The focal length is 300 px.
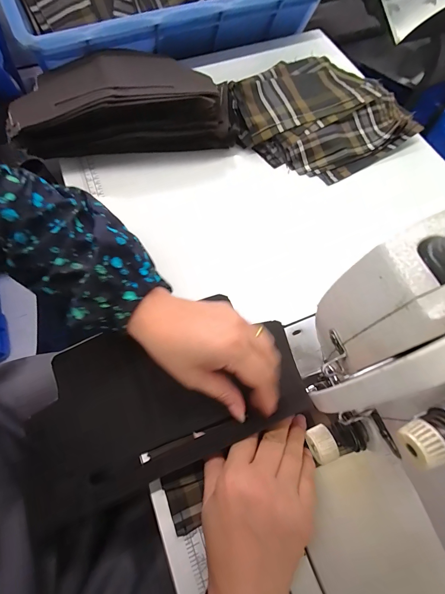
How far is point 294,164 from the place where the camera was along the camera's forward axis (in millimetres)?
438

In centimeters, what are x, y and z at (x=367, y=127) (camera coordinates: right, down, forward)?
(22.4, -26.2, 46.2)

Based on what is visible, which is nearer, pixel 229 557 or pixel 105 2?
pixel 229 557

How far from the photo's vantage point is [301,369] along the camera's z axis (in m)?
0.326

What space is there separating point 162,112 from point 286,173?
0.617 ft

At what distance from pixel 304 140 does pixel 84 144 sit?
306mm

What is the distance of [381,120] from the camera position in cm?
46.9

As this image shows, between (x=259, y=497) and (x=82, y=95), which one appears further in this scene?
(x=82, y=95)

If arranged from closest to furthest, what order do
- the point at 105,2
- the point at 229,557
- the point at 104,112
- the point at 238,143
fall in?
the point at 229,557 → the point at 104,112 → the point at 238,143 → the point at 105,2

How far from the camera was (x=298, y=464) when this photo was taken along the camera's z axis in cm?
25.4

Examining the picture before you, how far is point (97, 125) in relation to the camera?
0.379 m

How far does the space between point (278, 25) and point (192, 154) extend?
0.343m

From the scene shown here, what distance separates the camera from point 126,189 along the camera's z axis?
43.6cm

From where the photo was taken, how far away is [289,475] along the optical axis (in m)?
0.242

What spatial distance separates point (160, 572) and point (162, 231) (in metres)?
0.453

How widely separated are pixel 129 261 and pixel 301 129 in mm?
335

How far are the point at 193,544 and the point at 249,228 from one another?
1.285 feet

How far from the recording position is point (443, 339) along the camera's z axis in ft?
0.399

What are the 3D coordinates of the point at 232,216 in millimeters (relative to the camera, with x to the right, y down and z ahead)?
(16, -125, 466)

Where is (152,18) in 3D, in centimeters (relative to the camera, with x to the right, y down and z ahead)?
(-10.7, -42.6, 45.8)

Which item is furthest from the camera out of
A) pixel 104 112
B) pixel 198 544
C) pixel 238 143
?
pixel 238 143

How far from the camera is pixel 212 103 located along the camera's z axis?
0.395 metres

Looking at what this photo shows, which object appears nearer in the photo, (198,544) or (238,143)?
(198,544)
